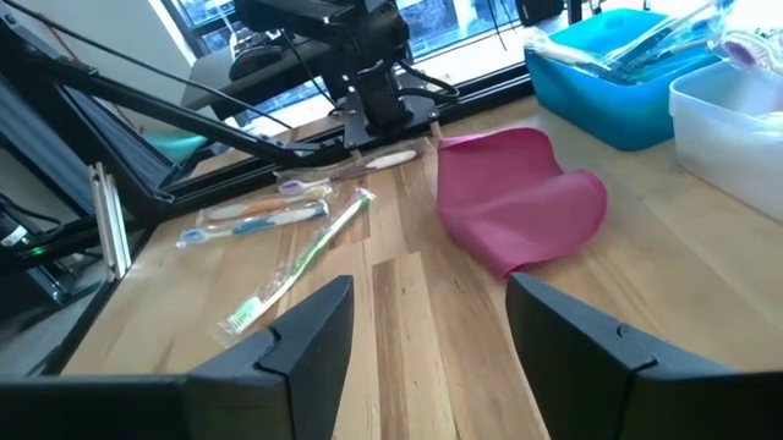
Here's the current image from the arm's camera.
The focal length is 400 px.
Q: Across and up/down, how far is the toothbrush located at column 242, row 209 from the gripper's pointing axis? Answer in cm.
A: Shift 21.2 cm left and 11.0 cm down.
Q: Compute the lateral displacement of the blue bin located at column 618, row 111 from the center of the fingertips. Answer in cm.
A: My estimate is 17.5 cm right.
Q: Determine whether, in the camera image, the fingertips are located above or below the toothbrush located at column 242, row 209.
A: The fingertips appear below the toothbrush located at column 242, row 209 in the camera image.
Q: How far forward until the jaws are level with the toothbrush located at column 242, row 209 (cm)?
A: The toothbrush located at column 242, row 209 is 38.1 cm ahead.
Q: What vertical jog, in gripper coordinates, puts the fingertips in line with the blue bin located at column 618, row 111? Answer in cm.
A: Move 2.3 cm up.
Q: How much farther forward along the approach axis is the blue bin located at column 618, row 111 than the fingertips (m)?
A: Around 0.253 m forward.
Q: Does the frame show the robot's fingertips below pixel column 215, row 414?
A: No.
